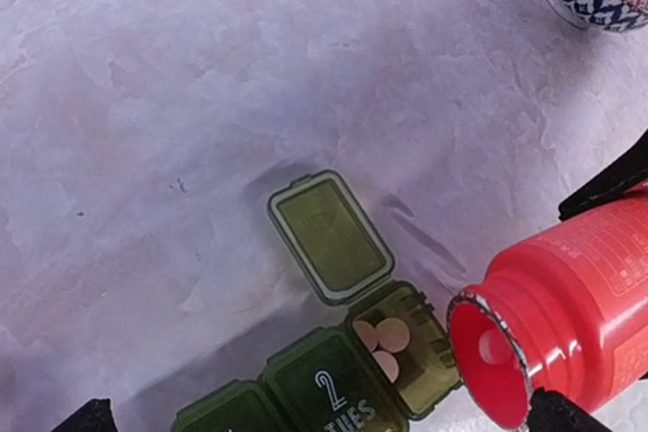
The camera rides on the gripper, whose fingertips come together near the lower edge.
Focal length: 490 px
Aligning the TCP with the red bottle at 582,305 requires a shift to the right.
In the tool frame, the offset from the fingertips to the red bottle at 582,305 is 2.3 inches right, 0.8 inches up and 0.5 inches forward.
